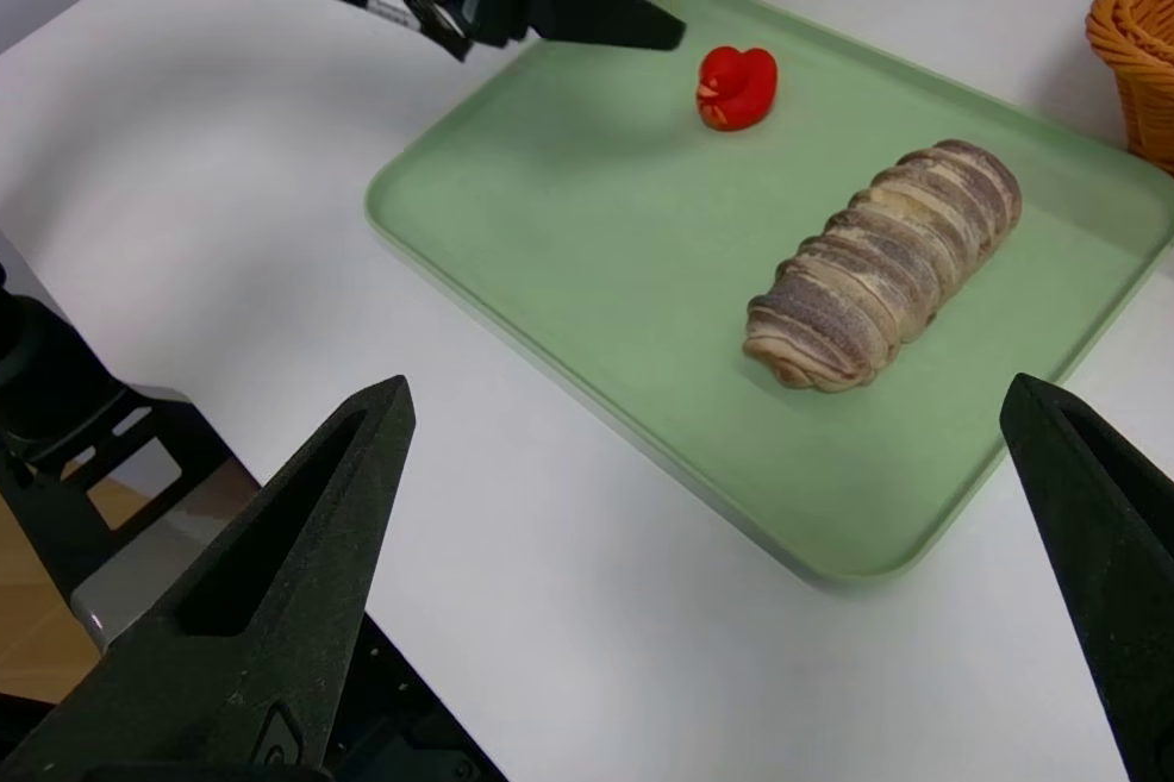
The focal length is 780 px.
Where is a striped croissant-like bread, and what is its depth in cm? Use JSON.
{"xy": [873, 275], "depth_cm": 33.7}
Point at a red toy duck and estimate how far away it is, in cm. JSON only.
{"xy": [741, 73], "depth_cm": 42.7}
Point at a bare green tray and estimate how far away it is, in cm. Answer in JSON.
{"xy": [603, 218], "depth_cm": 43.5}
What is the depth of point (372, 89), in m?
0.529
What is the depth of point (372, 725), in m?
0.424
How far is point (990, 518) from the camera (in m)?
0.325
